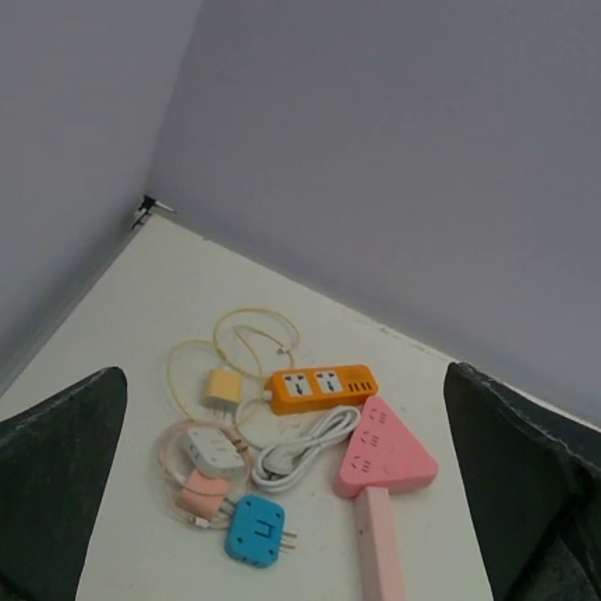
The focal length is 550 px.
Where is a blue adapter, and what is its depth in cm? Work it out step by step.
Pixel: (255, 529)
Opposite edges: (249, 563), (263, 498)
Apparent size = √((263 - 249)² + (563 - 498)²) = 66 px
Actual size ≈ 6.6 cm
Depth = focal length · actual size / apparent size = 550 · 6.6 / 66 = 55.0 cm
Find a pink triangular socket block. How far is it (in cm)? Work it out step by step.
Pixel: (384, 451)
Opposite edges: (348, 442), (435, 476)
Apparent size = √((435 - 348)² + (476 - 442)²) = 93 px
Actual size ≈ 11.6 cm
Depth = focal length · actual size / apparent size = 550 · 11.6 / 93 = 68.6 cm
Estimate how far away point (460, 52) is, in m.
0.68
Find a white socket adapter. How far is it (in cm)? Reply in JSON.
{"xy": [205, 449], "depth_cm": 57.9}
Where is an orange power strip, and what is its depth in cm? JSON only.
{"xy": [322, 386], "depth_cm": 72.1}
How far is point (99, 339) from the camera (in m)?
0.66
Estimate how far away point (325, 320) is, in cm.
86.3
